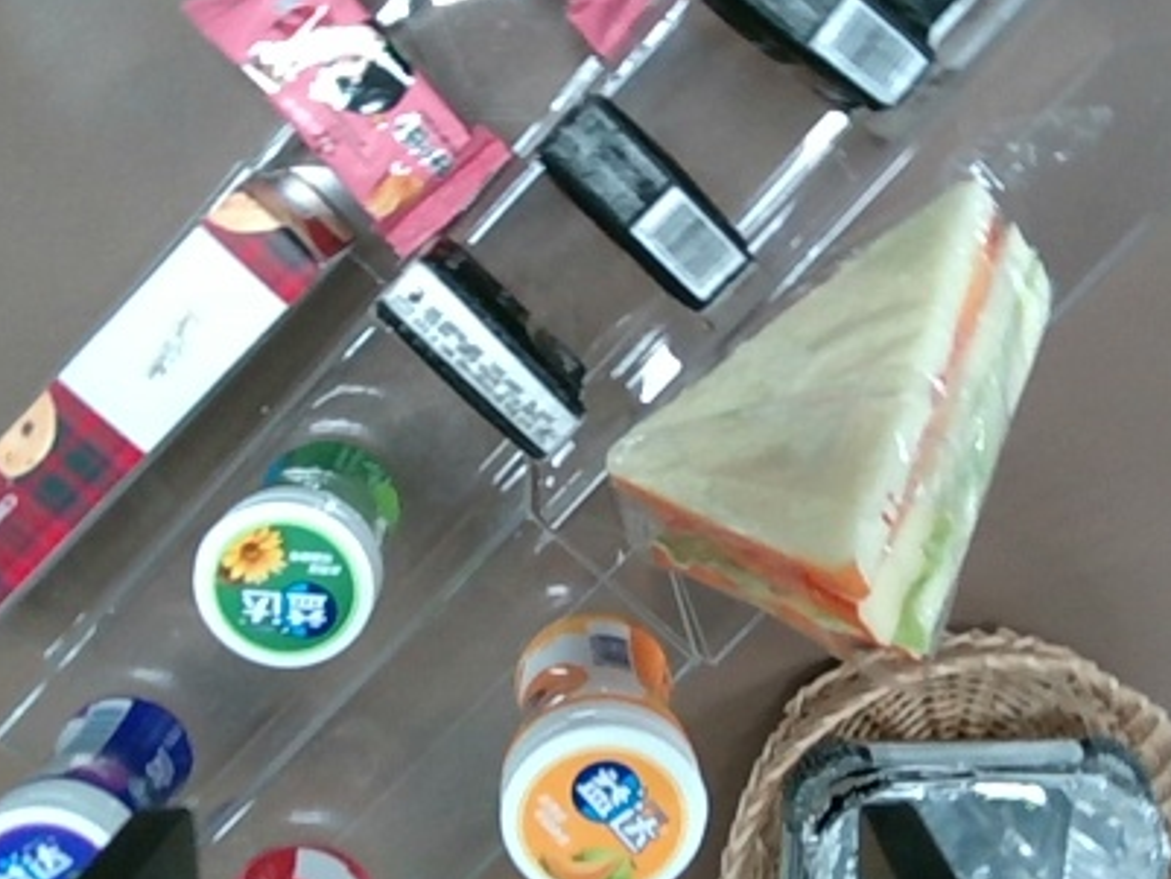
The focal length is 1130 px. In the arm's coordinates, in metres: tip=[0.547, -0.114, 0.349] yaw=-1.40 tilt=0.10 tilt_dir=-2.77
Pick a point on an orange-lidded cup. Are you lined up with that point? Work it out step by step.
Orange-lidded cup: pixel (603, 792)
Spot straight below the gripper: (567, 445)
Gap right in the image ~ 0.008 m
Gap up in the image ~ -0.073 m
Image right, in the arm's axes = (cos(yaw), sin(yaw)) = (cos(-1.40), sin(-1.40)) = (0.170, -0.985)
Image up, in the arm's axes = (-sin(yaw), cos(yaw)) = (0.985, 0.170)
Move = gap right * image right + gap up * image up = 0.008 * (0.170, -0.985) + (-0.073) * (0.985, 0.170) = (-0.071, -0.020) m
New position = tip + move = (0.547, -0.114) + (-0.071, -0.020) = (0.476, -0.134) m
Length of the move = sqrt((-0.071)**2 + (-0.020)**2) = 0.074 m
Lined up (within 0.02 m)? 0.074 >= 0.02, so no
